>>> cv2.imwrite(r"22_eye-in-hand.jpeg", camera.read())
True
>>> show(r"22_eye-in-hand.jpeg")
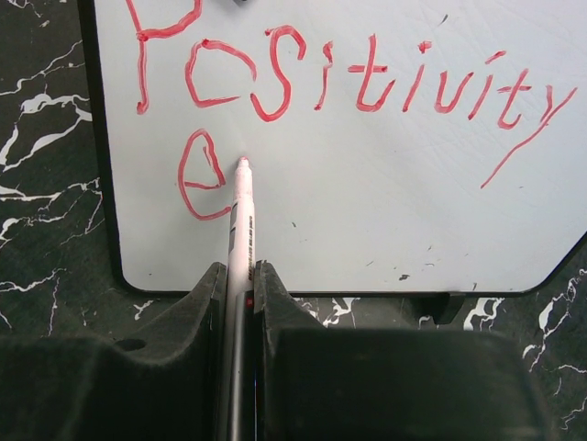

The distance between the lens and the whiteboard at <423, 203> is 23 cm.
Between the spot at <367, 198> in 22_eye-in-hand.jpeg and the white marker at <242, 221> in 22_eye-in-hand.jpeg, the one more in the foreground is the white marker at <242, 221> in 22_eye-in-hand.jpeg.
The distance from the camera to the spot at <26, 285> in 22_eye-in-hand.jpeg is 24 cm.
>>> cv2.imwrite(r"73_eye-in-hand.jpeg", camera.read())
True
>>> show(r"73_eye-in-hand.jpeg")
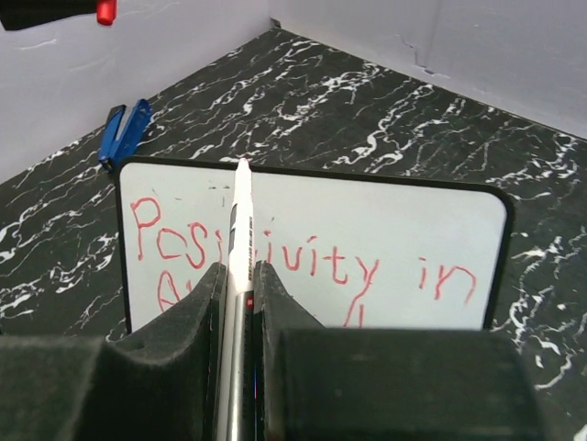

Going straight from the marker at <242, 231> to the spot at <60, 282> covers 43 cm.
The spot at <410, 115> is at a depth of 62 cm.
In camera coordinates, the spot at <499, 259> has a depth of 27 cm.
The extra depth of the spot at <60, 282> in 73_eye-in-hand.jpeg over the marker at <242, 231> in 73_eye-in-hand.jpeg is 32 cm.
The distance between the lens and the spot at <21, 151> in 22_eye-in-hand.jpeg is 25 cm.
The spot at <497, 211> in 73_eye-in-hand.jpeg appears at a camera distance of 26 cm.
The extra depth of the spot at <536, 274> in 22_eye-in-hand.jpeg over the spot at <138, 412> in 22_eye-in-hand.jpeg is 24 cm.
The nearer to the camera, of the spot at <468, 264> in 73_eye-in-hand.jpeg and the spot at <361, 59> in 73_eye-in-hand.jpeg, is the spot at <468, 264> in 73_eye-in-hand.jpeg.
